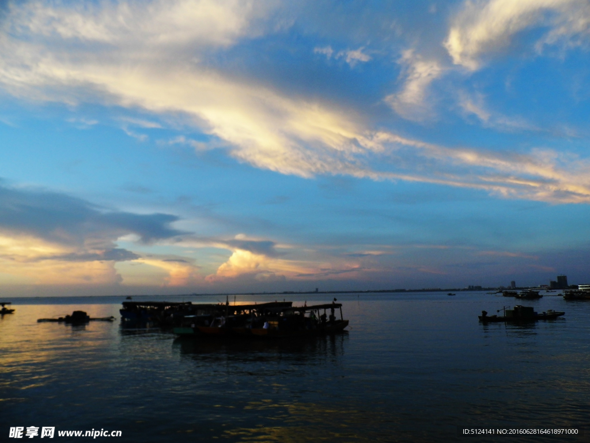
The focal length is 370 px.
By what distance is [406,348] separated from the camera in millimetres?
35469

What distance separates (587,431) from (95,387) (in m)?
25.2

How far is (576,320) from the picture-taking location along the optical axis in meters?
59.6

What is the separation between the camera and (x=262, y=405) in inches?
740

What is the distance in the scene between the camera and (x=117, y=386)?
22797 mm

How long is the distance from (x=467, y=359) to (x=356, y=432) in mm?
18484

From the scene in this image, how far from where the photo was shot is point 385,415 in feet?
56.1

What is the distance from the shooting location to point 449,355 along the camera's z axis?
1239 inches

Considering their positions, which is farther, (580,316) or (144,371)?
(580,316)

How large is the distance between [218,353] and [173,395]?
1481 cm

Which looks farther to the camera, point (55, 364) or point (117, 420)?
point (55, 364)

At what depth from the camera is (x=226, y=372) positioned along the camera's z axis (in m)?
26.5

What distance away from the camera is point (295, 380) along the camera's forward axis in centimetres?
2414

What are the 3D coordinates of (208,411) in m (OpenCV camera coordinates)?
(-4.14, 9.12, 17.89)

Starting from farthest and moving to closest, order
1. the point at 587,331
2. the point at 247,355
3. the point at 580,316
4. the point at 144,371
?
the point at 580,316, the point at 587,331, the point at 247,355, the point at 144,371

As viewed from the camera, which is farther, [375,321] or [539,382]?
[375,321]

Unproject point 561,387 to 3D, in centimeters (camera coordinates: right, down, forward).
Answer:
(1515, 945, 2117)

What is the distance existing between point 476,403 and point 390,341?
2318 cm

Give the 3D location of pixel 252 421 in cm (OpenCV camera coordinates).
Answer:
(-188, 889, 1658)

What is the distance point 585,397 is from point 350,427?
43.8 ft

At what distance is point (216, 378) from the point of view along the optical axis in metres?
24.9

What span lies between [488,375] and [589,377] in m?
5.93

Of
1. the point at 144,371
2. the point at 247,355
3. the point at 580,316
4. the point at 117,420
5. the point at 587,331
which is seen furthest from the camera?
the point at 580,316
